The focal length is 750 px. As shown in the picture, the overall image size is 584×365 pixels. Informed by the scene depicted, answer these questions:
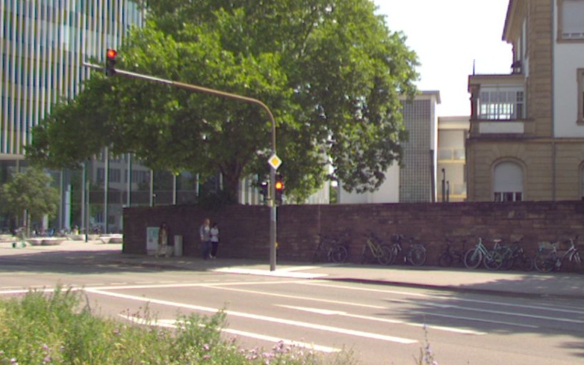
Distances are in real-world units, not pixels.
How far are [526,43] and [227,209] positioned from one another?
62.7ft

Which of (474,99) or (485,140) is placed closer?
(485,140)

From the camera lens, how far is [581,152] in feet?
125

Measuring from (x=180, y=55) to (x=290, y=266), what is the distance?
8844 millimetres

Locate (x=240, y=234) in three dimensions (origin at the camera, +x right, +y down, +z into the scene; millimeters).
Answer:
(-2187, 2214, 33095)

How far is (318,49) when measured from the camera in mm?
31236

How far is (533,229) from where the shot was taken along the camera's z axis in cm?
2377

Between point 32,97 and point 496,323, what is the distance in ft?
239

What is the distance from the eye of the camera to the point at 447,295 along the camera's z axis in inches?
705

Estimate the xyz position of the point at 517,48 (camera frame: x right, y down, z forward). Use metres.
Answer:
(15.00, -8.59, 48.23)

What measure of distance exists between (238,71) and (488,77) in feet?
71.8

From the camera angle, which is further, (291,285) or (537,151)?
(537,151)

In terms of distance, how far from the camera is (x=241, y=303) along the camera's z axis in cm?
1490

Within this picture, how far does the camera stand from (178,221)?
36158mm

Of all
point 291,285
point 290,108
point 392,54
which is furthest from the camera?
point 392,54

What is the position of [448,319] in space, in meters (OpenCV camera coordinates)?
(2.68, 2.27, 12.46)

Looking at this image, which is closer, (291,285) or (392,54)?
(291,285)

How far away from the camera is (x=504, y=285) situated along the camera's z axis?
1948 cm

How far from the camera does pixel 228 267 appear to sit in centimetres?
2979

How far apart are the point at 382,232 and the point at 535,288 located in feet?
31.5

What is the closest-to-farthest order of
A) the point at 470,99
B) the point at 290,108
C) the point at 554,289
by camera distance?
the point at 554,289 → the point at 290,108 → the point at 470,99

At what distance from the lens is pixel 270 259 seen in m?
31.7

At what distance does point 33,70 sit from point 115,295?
6660 cm
